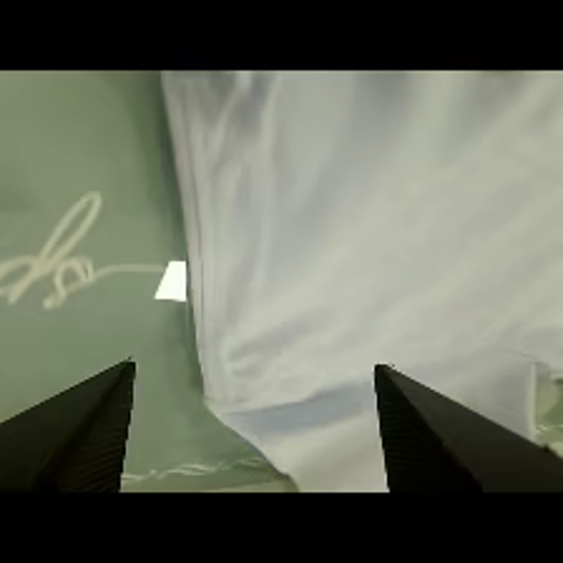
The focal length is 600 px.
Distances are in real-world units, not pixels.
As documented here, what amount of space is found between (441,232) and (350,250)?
1.88 inches

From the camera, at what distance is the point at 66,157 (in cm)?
18.1

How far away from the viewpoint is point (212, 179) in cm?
20.4

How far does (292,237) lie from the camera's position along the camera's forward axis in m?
0.234

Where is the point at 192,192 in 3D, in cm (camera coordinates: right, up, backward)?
(-2.4, 3.3, -20.3)

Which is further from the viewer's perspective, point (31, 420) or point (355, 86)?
point (355, 86)

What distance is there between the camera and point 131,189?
0.196 m

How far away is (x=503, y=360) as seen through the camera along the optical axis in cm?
36.0

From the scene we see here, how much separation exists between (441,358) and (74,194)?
0.728 ft

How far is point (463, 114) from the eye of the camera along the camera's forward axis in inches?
9.24

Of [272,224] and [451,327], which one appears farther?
[451,327]

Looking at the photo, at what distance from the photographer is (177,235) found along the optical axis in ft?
0.700

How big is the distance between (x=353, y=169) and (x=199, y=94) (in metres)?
0.070

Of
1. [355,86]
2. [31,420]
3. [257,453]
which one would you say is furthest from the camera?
[257,453]

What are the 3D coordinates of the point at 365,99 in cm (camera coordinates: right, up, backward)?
(3.6, 6.7, -21.2)

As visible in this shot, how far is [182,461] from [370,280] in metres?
0.125

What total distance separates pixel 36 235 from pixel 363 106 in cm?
11.9

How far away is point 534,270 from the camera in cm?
32.0

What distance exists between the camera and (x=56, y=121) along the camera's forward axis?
0.174 metres

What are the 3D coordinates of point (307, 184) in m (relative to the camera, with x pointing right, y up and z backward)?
(0.017, 0.039, -0.223)

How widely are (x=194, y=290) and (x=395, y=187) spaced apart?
0.090 meters

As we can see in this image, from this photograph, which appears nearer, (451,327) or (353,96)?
(353,96)

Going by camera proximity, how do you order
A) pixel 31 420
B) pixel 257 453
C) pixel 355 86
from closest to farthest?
1. pixel 31 420
2. pixel 355 86
3. pixel 257 453
